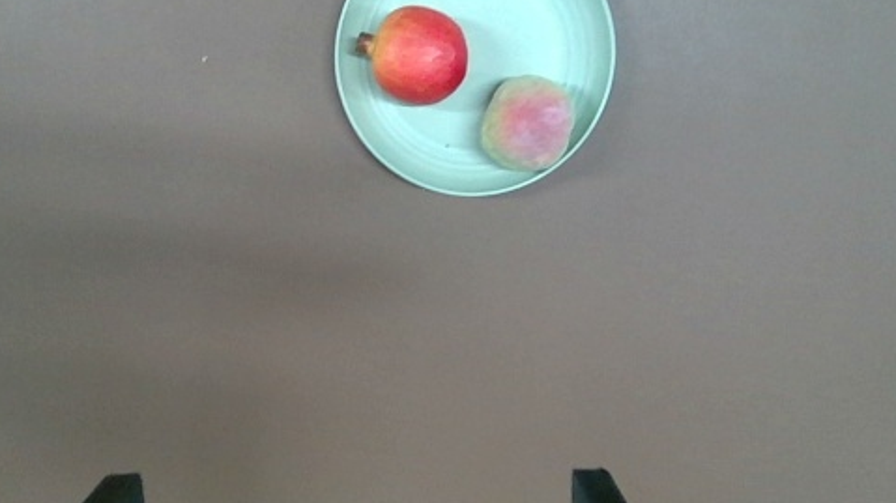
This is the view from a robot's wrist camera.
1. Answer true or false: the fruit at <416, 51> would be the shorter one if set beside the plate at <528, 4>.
True
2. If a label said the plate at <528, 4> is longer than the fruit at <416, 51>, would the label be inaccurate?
No
